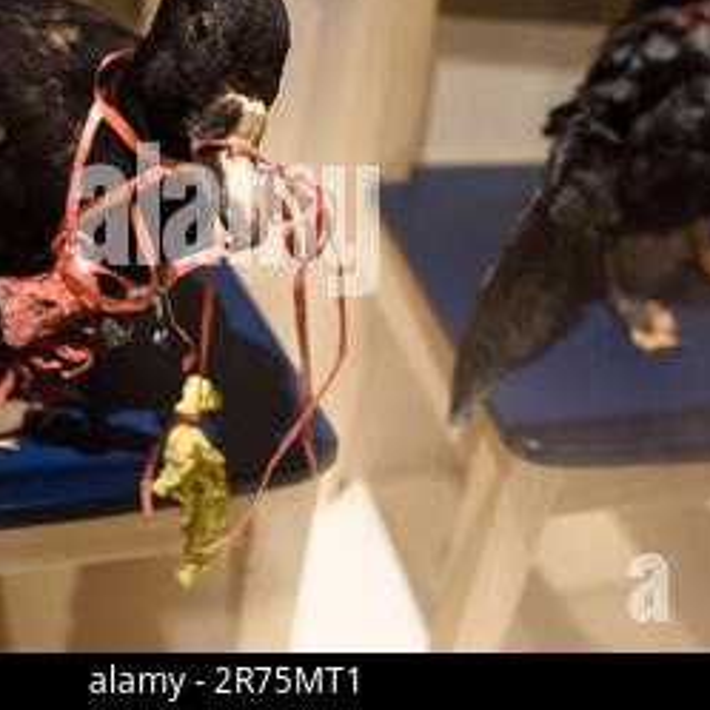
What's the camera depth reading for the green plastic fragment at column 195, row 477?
about 77.2 cm

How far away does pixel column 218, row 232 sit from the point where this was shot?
about 70.0 cm

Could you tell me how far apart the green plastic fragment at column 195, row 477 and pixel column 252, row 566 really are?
about 13.8 cm

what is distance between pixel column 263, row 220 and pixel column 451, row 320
about 26.4 cm

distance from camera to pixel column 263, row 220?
about 69.6 cm

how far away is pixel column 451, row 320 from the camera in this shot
about 93.0 cm

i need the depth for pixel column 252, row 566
about 89.2 cm

